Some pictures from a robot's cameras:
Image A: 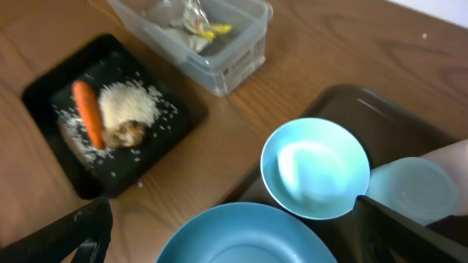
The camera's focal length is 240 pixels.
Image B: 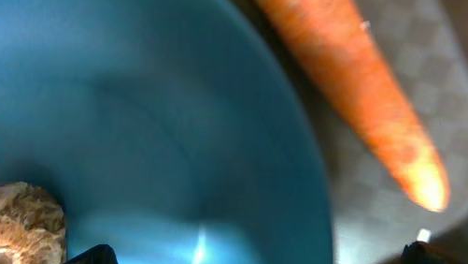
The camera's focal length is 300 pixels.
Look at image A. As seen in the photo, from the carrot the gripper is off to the right.
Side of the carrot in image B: right.
